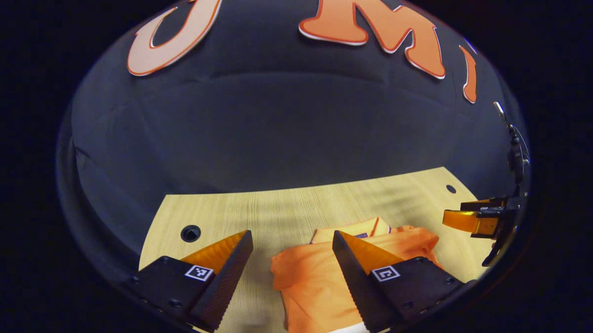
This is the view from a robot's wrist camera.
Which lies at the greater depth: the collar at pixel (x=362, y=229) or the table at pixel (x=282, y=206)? table
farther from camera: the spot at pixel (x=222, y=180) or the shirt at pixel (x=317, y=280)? spot at pixel (x=222, y=180)
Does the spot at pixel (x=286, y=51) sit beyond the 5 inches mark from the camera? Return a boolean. true
